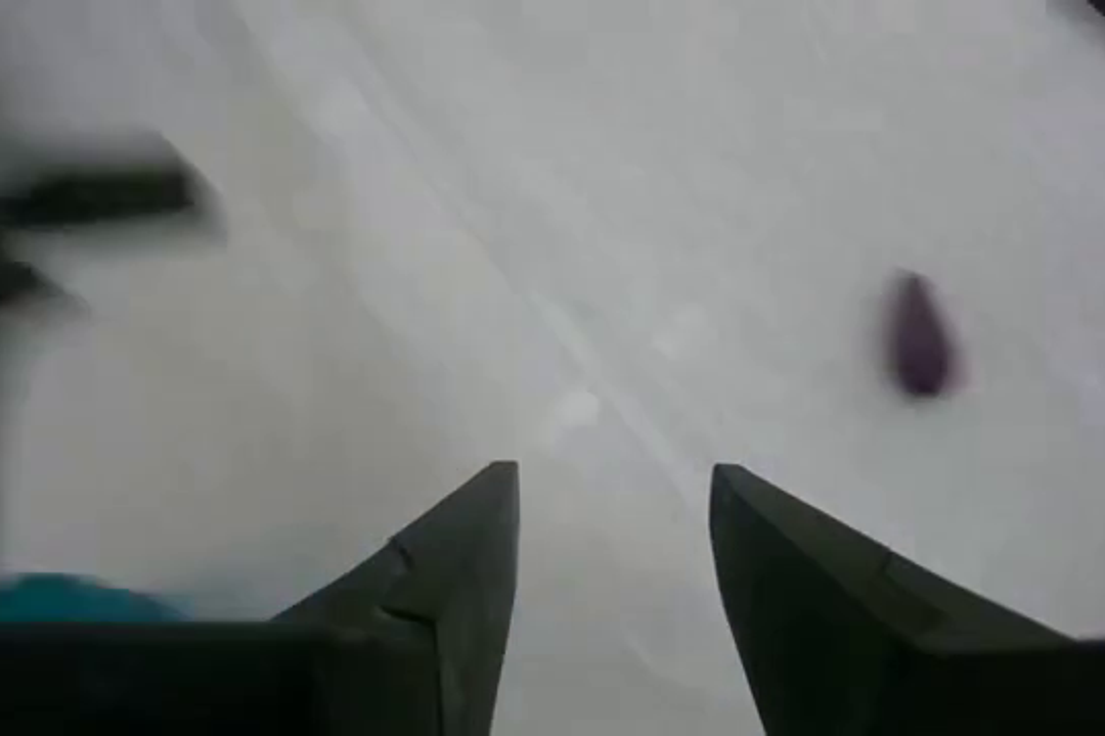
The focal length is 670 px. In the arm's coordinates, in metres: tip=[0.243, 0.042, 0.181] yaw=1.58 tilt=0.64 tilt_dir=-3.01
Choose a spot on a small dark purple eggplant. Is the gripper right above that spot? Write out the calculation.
Small dark purple eggplant: pixel (919, 344)
Spot straight below the gripper: (621, 530)
Offset right in the image: about 0.144 m
Offset up in the image: about 0.087 m
Image right, in the arm's axes = (cos(yaw), sin(yaw)) = (cos(1.58), sin(1.58)) = (-0.009, 1.000)
Image up, in the arm's axes = (-sin(yaw), cos(yaw)) = (-1.000, -0.009)
Move = offset right * image right + offset up * image up = 0.144 * (-0.009, 1.000) + 0.087 * (-1.000, -0.009) = (-0.088, 0.143) m
Target = tip + move = (0.243, 0.042) + (-0.088, 0.143) = (0.155, 0.185) m
Distance to move = sqrt((-0.088)^2 + 0.143^2) = 0.168 m
Lined up (within 0.02 m)? 0.168 >= 0.02, so no
